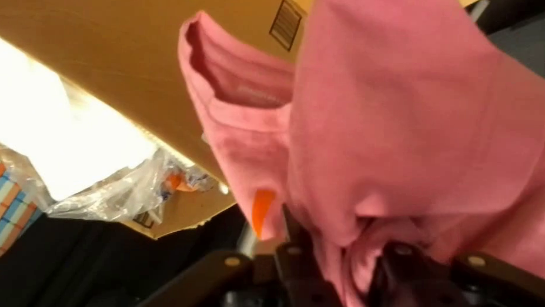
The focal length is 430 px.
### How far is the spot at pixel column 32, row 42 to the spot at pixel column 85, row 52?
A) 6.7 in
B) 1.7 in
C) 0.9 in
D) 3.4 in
B

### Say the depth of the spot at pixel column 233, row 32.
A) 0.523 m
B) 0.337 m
A

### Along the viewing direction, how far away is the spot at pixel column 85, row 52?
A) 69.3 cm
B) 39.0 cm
B

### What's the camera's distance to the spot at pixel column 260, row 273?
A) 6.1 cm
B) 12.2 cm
B

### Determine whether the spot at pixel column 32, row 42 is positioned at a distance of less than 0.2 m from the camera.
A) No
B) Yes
A

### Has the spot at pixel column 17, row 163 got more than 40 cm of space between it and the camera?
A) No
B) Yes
B

